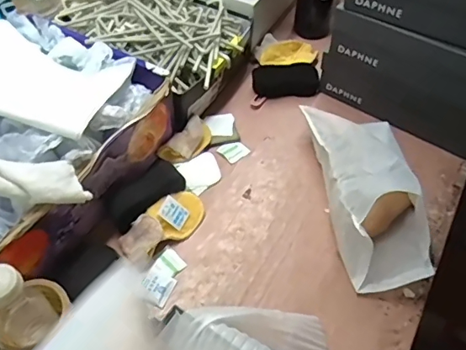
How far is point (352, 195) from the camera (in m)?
0.638
